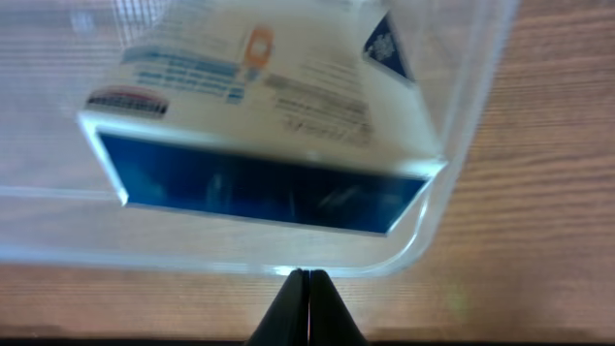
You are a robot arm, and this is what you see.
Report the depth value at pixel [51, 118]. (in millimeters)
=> Its depth is about 191 mm.
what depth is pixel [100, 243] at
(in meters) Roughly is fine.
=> It's 0.25 m away.
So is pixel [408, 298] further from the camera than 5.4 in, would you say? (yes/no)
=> yes
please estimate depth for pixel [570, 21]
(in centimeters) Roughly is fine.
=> Looks like 16 cm.
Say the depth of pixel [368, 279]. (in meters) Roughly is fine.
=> Roughly 0.26 m.
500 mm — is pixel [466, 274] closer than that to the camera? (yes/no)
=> yes
